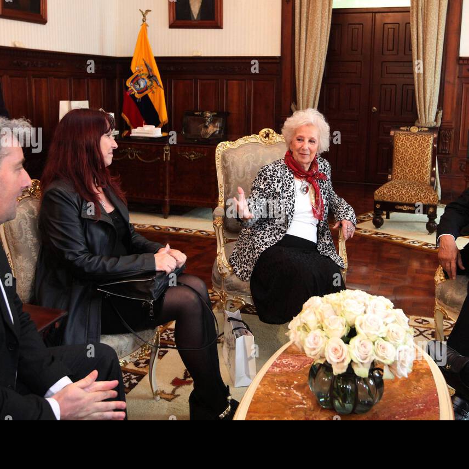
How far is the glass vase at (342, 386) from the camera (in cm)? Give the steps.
Edges: (308, 385), (384, 391)
Real size ≈ 22.3 cm
Apparent size = √((384 - 308)² + (391 - 385)²) = 76 px
Focal length ≈ 620 px
Depth = focal length · real size / apparent size = 620 · 22.3 / 76 = 181.9 cm
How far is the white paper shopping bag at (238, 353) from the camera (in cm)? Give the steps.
Edges: (238, 310), (238, 387)
Real size ≈ 35.1 cm
Apparent size = 387 - 310 = 77 px
Depth = focal length · real size / apparent size = 620 · 35.1 / 77 = 282.6 cm
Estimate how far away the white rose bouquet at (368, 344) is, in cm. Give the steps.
Edges: (287, 333), (415, 344)
Real size ≈ 38.2 cm
Apparent size = √((415 - 287)² + (344 - 333)²) = 128 px
Depth = focal length · real size / apparent size = 620 · 38.2 / 128 = 185.0 cm
